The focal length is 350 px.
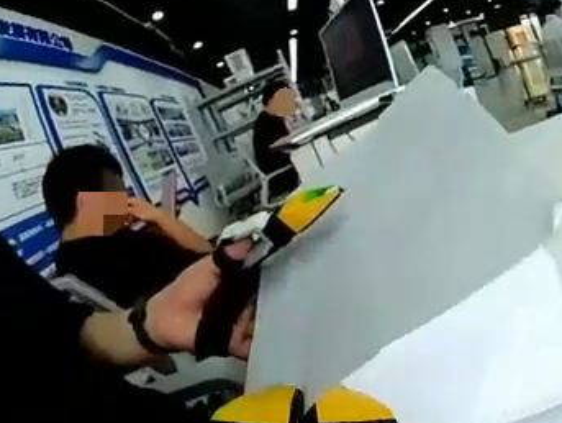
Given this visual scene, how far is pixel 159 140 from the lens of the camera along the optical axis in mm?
3141

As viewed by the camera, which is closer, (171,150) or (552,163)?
(552,163)

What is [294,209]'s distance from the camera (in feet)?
0.90

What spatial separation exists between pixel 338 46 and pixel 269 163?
1690 mm

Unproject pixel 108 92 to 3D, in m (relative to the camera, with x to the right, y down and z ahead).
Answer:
(-1.426, -0.991, 2.486)

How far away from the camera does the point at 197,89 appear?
5.15 metres

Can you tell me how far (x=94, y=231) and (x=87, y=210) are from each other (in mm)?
56

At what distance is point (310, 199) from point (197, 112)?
4.72 metres

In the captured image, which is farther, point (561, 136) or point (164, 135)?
point (164, 135)

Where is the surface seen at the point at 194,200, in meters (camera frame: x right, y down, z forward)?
(-0.876, -0.112, 3.414)

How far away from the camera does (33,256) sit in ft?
4.12

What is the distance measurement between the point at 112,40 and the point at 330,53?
114.96 inches

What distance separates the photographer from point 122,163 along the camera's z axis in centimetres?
236.8

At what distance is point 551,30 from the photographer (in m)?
1.91

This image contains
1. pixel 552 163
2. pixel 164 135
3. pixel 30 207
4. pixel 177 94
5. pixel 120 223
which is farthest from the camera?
pixel 177 94

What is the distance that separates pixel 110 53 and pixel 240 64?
6.727 ft

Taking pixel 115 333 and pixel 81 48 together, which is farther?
pixel 81 48

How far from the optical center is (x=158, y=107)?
3382 mm

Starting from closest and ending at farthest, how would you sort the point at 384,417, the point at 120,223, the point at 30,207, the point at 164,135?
1. the point at 384,417
2. the point at 120,223
3. the point at 30,207
4. the point at 164,135

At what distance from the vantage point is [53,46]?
186.3cm

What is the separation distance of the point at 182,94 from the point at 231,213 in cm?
177.1

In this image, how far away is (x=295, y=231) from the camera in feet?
0.87

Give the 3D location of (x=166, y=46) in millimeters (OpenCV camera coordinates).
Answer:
(-1566, -2232, 4117)
